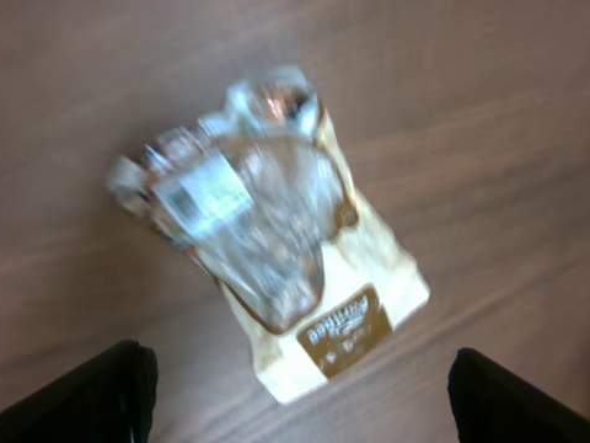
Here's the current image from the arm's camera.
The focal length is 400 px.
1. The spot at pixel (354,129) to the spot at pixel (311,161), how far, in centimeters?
About 5.2 centimeters
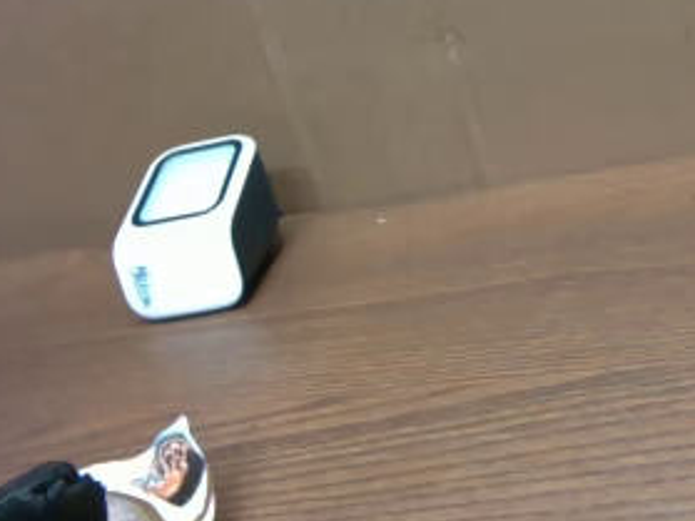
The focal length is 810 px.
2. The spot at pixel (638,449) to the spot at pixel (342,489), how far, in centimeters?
About 13.8 centimeters
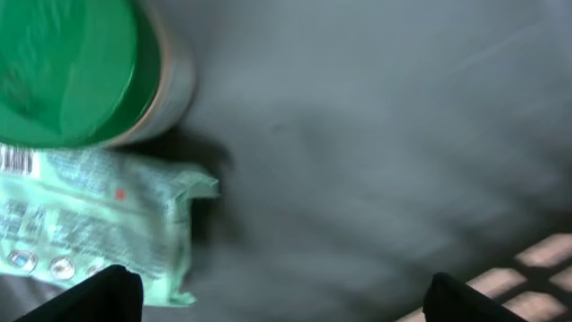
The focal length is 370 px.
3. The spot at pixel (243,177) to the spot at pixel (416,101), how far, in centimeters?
About 10.2 centimeters
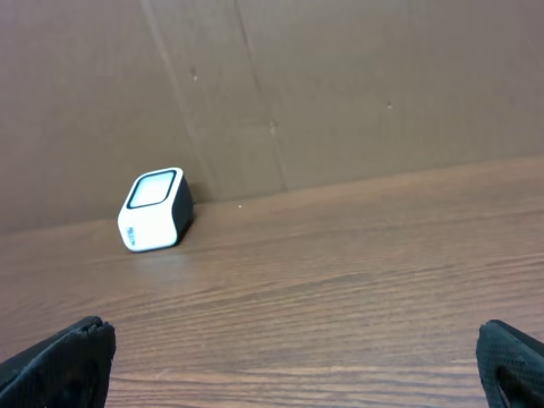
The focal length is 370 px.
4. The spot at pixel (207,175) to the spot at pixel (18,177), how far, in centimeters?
About 42.7 centimeters
